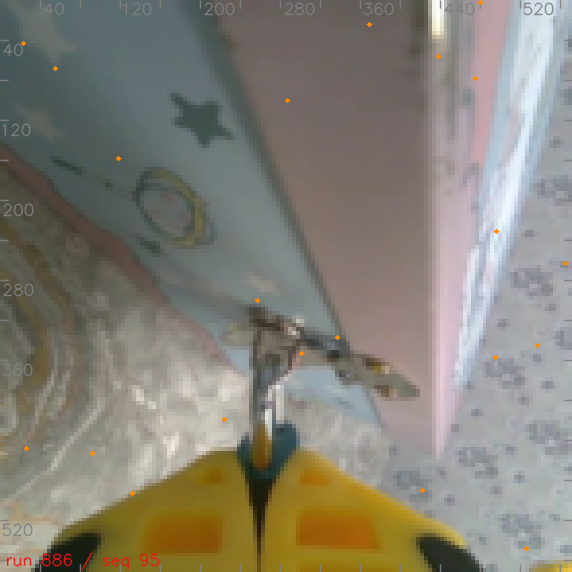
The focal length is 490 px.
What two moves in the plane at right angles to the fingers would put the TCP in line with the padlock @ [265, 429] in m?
right 0.003 and up 0.011
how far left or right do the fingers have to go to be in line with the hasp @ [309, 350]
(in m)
right 0.013
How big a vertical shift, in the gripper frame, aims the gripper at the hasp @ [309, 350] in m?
up 0.012
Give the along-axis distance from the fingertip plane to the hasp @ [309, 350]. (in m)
0.027
